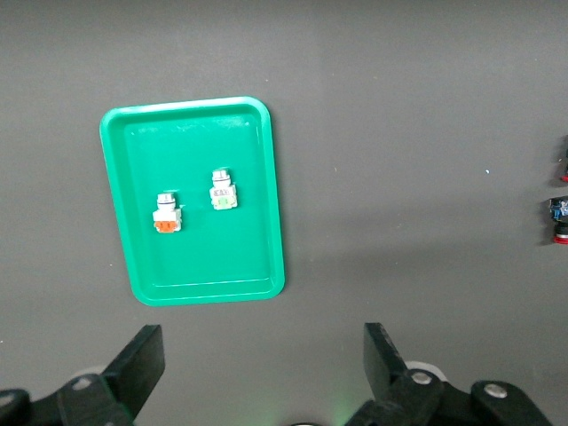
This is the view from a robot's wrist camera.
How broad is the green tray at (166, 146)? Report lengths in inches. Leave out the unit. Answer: 10.3
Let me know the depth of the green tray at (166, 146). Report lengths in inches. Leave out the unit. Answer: 21.9
